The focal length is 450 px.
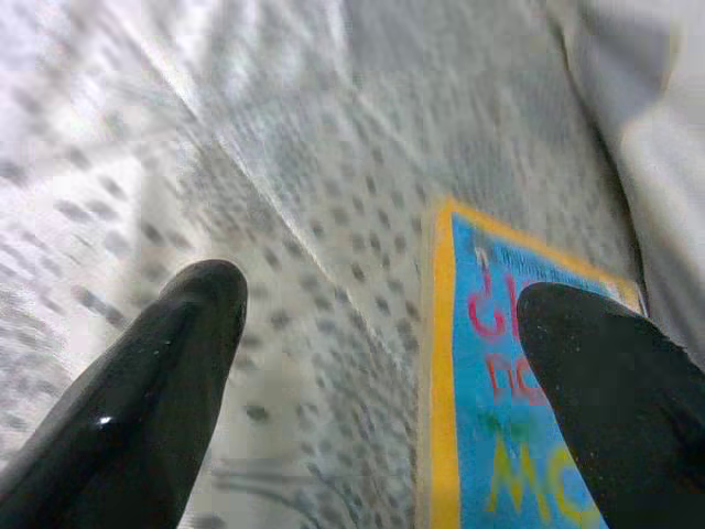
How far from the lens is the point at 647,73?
32.9 centimetres

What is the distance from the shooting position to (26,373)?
122 millimetres

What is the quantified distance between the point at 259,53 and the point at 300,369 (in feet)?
0.49

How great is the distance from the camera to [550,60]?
0.34 meters

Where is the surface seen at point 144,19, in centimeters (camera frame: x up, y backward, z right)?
(10.5, -19.4, -9.0)

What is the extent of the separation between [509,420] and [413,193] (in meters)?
0.11

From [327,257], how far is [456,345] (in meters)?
0.06

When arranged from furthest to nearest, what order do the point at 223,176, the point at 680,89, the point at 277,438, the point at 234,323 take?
1. the point at 680,89
2. the point at 223,176
3. the point at 277,438
4. the point at 234,323

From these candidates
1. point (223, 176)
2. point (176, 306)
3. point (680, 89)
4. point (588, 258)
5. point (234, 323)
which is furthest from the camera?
point (680, 89)

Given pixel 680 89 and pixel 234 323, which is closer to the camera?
pixel 234 323

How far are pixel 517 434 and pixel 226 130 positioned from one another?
0.552ft

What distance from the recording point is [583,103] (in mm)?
329

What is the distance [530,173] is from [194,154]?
18.8cm

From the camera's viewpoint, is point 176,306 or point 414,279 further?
point 414,279

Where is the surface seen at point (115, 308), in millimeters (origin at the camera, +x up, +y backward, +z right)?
(-14, -138, -73)

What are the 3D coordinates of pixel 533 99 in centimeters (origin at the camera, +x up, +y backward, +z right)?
(11.0, -30.2, 12.2)

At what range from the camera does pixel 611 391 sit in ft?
0.23

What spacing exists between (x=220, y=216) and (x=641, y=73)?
338 mm

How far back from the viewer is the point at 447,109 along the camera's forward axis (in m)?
0.25

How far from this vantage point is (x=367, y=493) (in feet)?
0.47

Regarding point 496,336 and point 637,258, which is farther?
point 637,258

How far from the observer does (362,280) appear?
18.0cm

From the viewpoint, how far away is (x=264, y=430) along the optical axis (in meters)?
0.14
